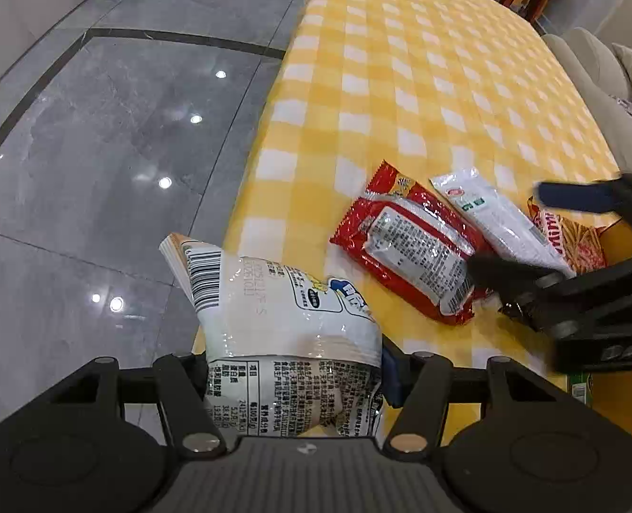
depth from camera for the spot at pixel (x=62, y=346)
Use centimeters. Use a full sentence.
=> The distance from the camera to the spot at pixel (x=62, y=346) comes out to 48.3 cm.
what is distance of the spot at pixel (x=117, y=75) to the camera
Use centimeters. Use a full sentence.
=> The spot at pixel (x=117, y=75) has a depth from the camera of 75.8 cm.
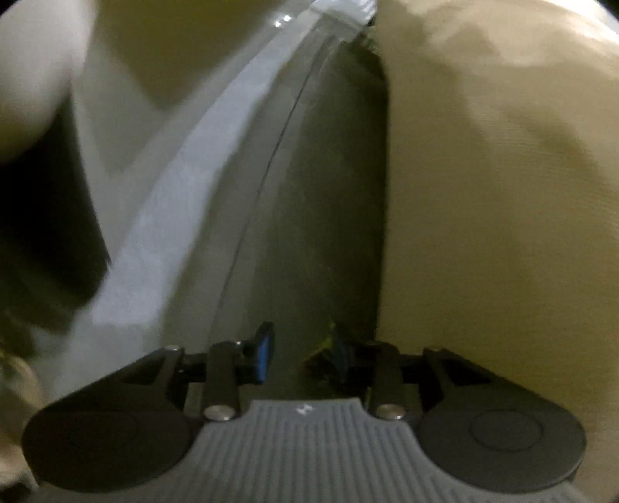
depth from camera for the spot at pixel (x=375, y=385)
Use centimeters. Use a full sentence.
=> The distance from the camera to the spot at pixel (x=375, y=385) comes out to 7.1 cm.
what is distance of the spot at pixel (x=269, y=471) to the camera
Use centimeters. Use a full sentence.
=> The spot at pixel (x=269, y=471) has a depth from the camera of 4.0 cm.
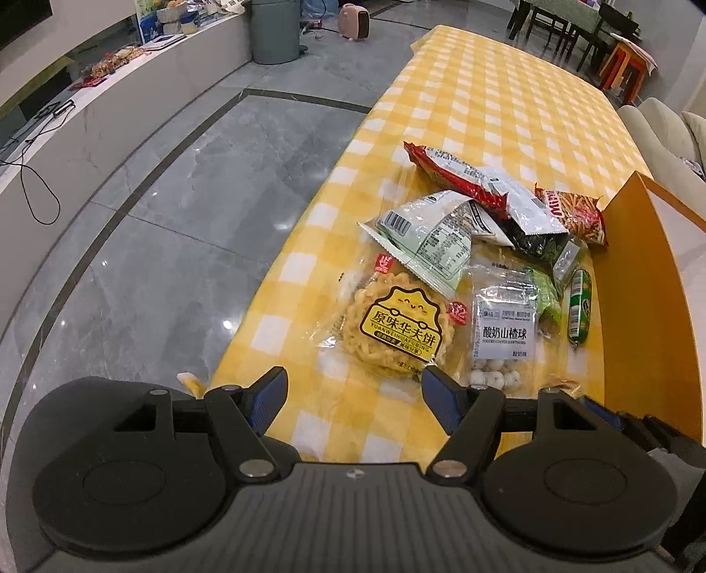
depth from camera for the spot at pixel (x=361, y=295)
Use centimeters. Use a full sentence.
=> The distance from the camera to the spot at pixel (x=361, y=295) comes out to 23.9 cm.
what is distance of the spot at pixel (x=164, y=178) to the camera
Use centimeters. Use a full sentence.
=> The spot at pixel (x=164, y=178) has a depth from the camera of 88.2 cm.
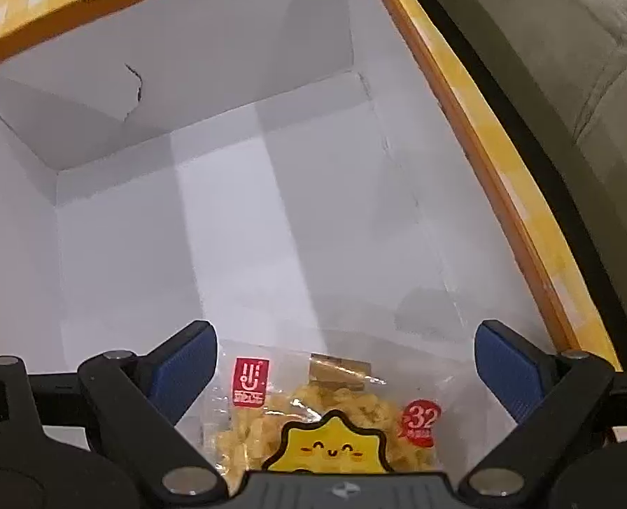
depth from camera for the spot at pixel (x=252, y=372)
Use centimeters. Use a full sentence.
=> The distance from the camera to the spot at pixel (x=252, y=372) comes out to 19.9 cm.
what is distance of the spot at pixel (x=432, y=326) to the camera
Use centimeters. Use a full sentence.
=> The spot at pixel (x=432, y=326) has a depth from the camera of 23.5 cm.
